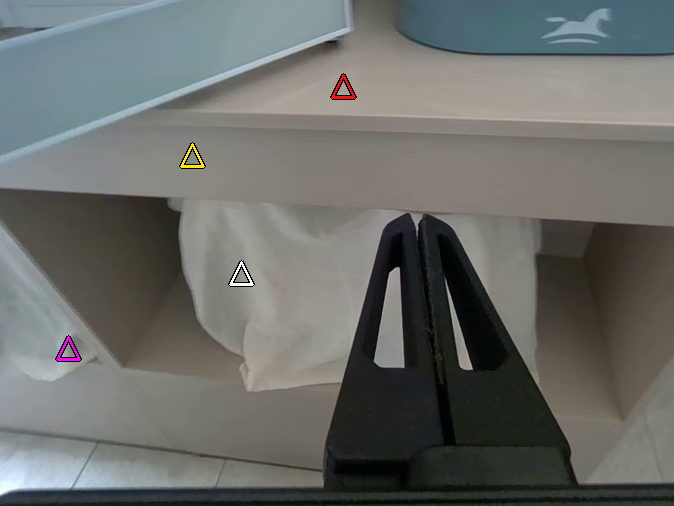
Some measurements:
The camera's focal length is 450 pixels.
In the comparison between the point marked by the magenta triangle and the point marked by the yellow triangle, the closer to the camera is the point marked by the yellow triangle.
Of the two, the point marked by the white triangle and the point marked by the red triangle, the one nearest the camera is the point marked by the red triangle.
